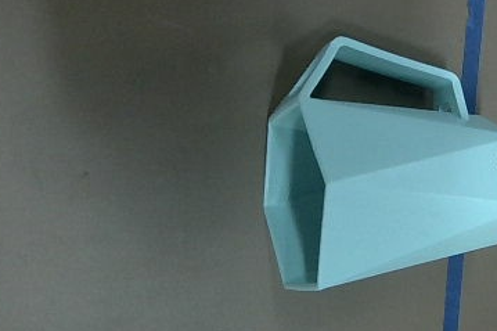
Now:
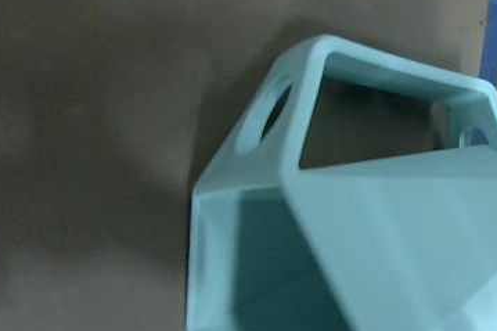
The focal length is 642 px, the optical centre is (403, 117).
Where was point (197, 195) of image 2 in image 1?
[270, 122]
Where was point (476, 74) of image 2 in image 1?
[456, 71]
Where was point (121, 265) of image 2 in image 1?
[229, 159]
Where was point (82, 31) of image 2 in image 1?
[216, 30]
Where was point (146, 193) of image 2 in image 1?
[244, 120]
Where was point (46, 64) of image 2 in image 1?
[199, 46]
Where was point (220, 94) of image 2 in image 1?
[286, 70]
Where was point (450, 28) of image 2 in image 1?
[437, 42]
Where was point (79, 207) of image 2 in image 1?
[210, 122]
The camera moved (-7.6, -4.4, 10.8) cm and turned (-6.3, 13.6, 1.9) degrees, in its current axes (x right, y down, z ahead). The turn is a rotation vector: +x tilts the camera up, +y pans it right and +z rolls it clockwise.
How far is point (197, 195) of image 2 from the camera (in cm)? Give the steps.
Same point in image 1: (270, 122)
Lens distortion: small
Corrected for the turn = (270, 122) rotated by (6.3, -13.6, -1.9) degrees = (97, 56)
Disparity in y = 56 - 195 = -139 px
Pixels from centre = 56 - 117 = -61 px
Depth = (focal length * move down - pixels from centre * move ahead) / disparity = (642 * (-4.4) - (-61) * 10.8) / (-139) = (-2824.8 - (-658.8)) / (-139) = -2166 / (-139) = 15.6 cm
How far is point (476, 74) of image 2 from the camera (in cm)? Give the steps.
Same point in image 1: (456, 71)
Lens distortion: small
Corrected for the turn = (456, 71) rotated by (6.3, -13.6, -1.9) degrees = (299, -1)
Disparity in x = 299 - 476 = -177 px
Pixels from centre = 299 - 403 = -104 px
Depth = (focal length * move right - pixels from centre * move ahead) / disparity = (642 * (-7.6) - (-104) * 10.8) / (-177) = (-4879.2 - (-1123.2)) / (-177) = -3756 / (-177) = 21.2 cm
